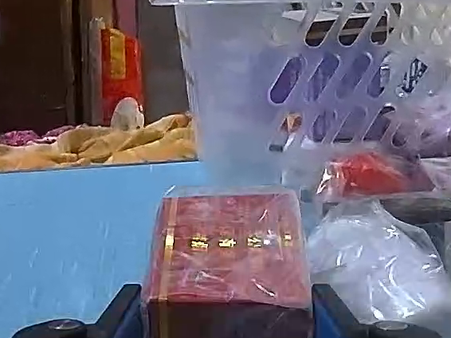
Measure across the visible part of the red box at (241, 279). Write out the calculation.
True size ≈ 4.3 cm
Edge pixels: (147, 279), (308, 279)
Size in pixels = 308 - 147 = 161 px
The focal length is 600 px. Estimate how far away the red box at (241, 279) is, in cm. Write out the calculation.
Depth = focal length × true size / size in pixels = 600 × 4.3 / 161 = 16.0 cm
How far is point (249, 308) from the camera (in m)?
0.146
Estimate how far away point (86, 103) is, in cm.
255.8
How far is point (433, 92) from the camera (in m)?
0.287
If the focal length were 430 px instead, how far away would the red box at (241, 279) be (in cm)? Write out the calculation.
Depth = focal length × true size / size in pixels = 430 × 4.3 / 161 = 11.5 cm
